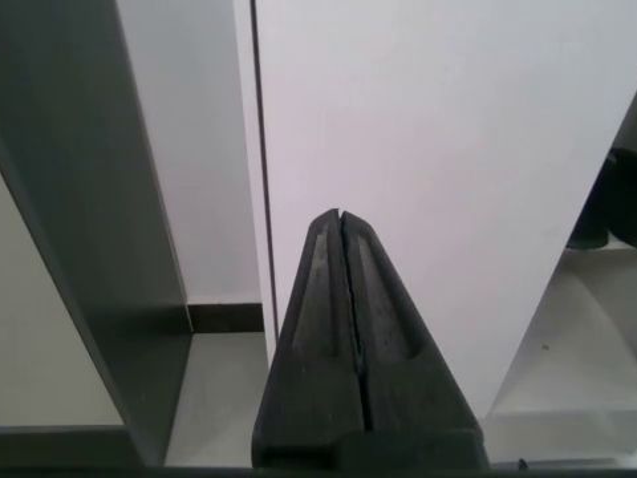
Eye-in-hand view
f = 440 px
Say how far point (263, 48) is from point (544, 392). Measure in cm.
54.5 cm

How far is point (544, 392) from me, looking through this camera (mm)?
575 mm

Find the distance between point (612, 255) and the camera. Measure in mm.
659 mm

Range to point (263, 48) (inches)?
10.4 in

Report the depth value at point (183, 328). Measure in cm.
73.8 cm

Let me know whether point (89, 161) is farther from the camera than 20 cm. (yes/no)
yes

